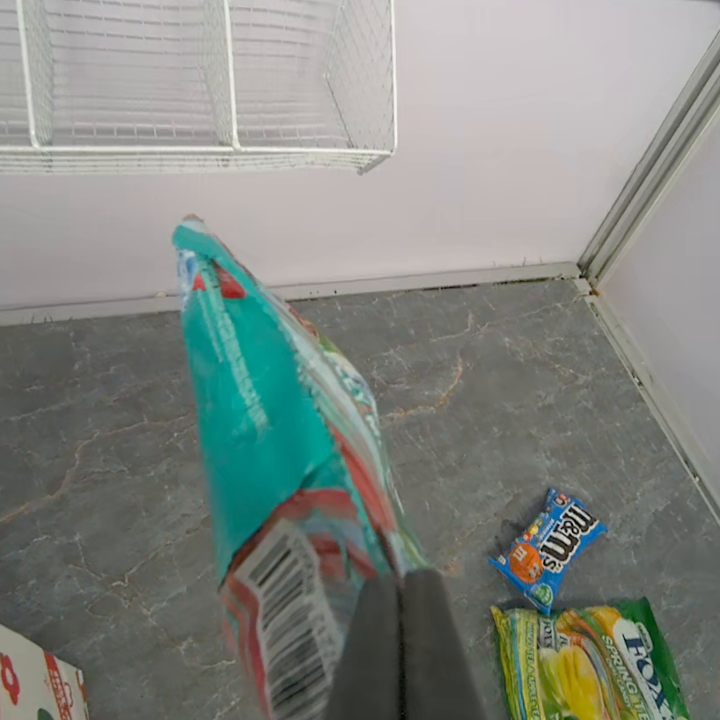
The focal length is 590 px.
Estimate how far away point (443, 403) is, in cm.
64.9
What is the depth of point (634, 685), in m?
0.48
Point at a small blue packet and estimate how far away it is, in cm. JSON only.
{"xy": [564, 529], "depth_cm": 55.5}
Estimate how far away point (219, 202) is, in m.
0.61
